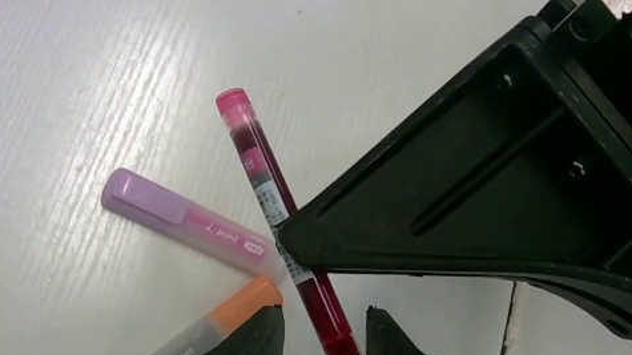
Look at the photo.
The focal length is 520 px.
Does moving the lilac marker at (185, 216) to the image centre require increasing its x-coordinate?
yes

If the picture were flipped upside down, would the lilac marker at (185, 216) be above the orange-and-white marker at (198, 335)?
no

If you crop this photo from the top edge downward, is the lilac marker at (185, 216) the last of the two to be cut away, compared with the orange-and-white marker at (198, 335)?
no

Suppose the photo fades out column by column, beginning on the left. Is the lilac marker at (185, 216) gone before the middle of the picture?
yes

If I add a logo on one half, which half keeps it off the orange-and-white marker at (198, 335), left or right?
right

